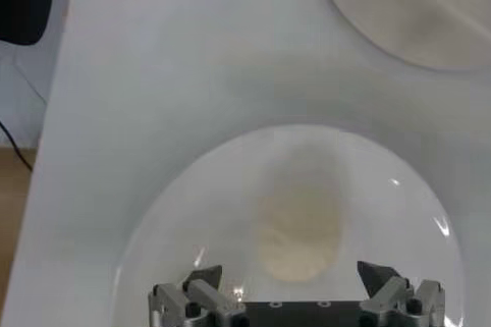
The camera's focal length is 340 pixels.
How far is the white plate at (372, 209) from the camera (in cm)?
29.7
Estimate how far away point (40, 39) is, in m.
0.708
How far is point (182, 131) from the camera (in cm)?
27.8
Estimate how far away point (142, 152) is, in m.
0.272
